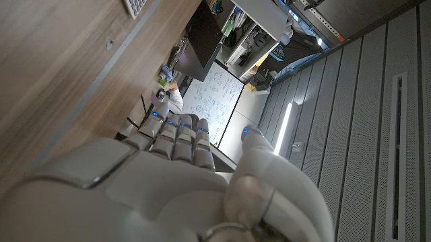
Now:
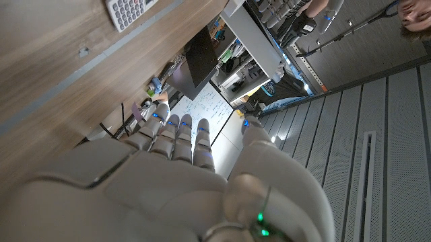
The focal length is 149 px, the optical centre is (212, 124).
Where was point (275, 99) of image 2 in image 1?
[286, 63]
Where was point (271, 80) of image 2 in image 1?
[280, 43]
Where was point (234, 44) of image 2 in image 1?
[233, 13]
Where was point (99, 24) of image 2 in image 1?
[117, 14]
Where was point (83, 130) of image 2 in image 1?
[115, 126]
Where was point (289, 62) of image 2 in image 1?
[297, 19]
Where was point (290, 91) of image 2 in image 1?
[302, 51]
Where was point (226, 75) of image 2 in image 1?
[231, 50]
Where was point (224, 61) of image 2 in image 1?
[226, 35]
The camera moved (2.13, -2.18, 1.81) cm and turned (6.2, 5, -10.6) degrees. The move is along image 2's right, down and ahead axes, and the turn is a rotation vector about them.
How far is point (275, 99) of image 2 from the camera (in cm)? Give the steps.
In image 1: (286, 63)
Lens distortion: small, but non-square pixels can throw off triangulation
Depth by eye ≈ 234.6 cm
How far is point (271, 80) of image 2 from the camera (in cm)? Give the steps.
In image 1: (280, 43)
Lens distortion: small, but non-square pixels can throw off triangulation
Depth by eye ≈ 204.1 cm
